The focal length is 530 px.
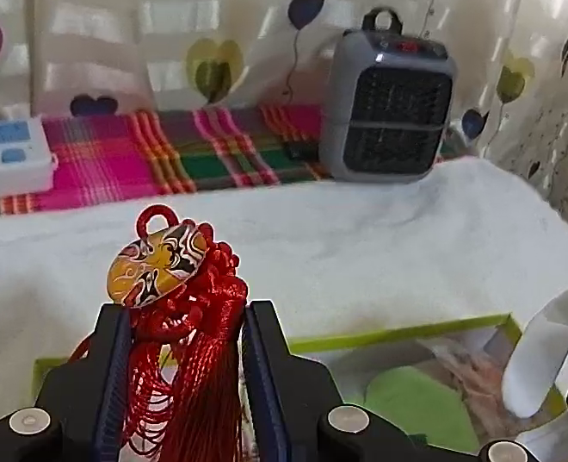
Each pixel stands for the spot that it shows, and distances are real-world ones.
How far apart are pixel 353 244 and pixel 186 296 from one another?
0.283 m

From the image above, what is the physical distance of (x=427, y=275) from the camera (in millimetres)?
382

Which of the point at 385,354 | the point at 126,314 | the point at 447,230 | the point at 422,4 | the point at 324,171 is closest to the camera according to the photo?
the point at 126,314

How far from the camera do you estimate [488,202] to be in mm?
478

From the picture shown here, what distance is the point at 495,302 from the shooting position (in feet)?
1.229

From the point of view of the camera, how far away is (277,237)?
38.0 centimetres

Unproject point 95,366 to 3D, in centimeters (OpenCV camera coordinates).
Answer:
(-3.3, 2.5, 8.9)

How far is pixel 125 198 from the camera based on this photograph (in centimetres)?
39.0

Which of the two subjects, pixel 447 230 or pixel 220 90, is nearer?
pixel 447 230

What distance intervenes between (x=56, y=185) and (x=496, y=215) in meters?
0.381

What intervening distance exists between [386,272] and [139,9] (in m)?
0.293

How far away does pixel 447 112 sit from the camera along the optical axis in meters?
0.446

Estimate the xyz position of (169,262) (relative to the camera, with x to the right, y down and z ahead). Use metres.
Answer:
(-0.026, 0.007, 0.119)

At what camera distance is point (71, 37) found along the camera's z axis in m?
0.383

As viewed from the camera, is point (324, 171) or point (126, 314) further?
point (324, 171)

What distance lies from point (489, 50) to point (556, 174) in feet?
1.659

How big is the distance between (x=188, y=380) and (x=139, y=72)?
0.398 m

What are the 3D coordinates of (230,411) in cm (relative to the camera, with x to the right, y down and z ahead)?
(-1.1, 4.1, 11.4)

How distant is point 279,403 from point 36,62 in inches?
16.14

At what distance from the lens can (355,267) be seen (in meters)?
0.371

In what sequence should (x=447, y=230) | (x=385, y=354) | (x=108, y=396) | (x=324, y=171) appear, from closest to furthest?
(x=108, y=396) < (x=385, y=354) < (x=447, y=230) < (x=324, y=171)

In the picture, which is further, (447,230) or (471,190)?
(471,190)

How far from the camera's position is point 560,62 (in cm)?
69.2
